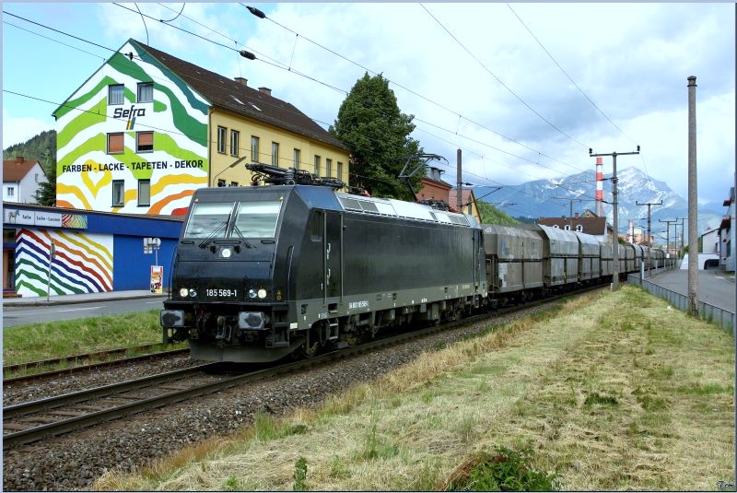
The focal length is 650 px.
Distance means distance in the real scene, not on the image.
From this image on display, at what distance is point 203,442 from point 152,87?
117 ft

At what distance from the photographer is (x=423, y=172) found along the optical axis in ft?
162

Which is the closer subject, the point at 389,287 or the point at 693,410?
the point at 693,410

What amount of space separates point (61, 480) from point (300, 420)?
2745 mm

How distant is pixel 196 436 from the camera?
812 cm

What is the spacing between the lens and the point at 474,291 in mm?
22359

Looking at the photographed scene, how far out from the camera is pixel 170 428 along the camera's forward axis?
8.22m

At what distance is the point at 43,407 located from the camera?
9.33 metres

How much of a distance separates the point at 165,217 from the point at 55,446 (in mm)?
31787

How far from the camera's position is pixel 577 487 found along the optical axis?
5.41 meters

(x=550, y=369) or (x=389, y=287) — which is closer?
(x=550, y=369)

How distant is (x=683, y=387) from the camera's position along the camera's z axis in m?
9.62

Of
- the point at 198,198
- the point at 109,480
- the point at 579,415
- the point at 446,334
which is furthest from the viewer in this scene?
the point at 446,334

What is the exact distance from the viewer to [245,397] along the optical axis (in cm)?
1010

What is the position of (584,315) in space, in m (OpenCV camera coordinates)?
(6.99, 2.24, 21.19)

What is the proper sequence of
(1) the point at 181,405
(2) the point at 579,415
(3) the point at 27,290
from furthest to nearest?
(3) the point at 27,290 → (1) the point at 181,405 → (2) the point at 579,415

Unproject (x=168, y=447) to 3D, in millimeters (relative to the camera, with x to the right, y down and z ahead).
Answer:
(-2331, 2336, 7613)

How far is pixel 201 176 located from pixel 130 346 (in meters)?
23.6

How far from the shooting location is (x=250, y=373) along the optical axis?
11750mm

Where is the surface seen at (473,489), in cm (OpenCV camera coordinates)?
(81, 188, 505)

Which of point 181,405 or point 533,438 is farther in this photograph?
point 181,405

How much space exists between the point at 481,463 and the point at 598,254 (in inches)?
1734

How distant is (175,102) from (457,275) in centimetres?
2478
